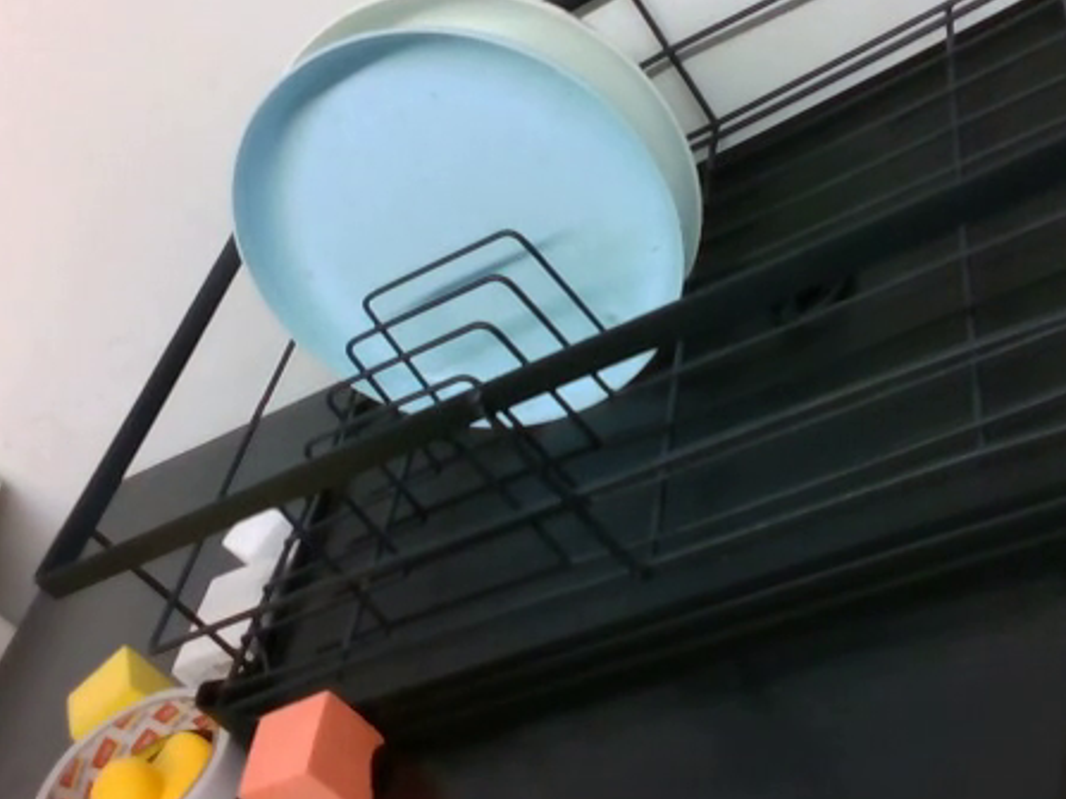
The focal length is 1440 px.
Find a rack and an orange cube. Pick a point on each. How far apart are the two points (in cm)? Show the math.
Rack: pixel (828, 451), depth ≈ 52.6 cm
Orange cube: pixel (313, 745), depth ≈ 54.5 cm
Difference in the image plane ≈ 22.1 cm
Depth difference = 54.5 − 52.6 = 1.9 cm
Total distance = √(difference in the image plane² + depth difference²) = √(22.1² + 1.9²) = 22.2 cm
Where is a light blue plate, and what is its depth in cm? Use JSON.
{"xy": [404, 146], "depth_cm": 58.3}
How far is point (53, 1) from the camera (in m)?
0.734
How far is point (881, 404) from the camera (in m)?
0.527
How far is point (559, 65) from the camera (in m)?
0.543
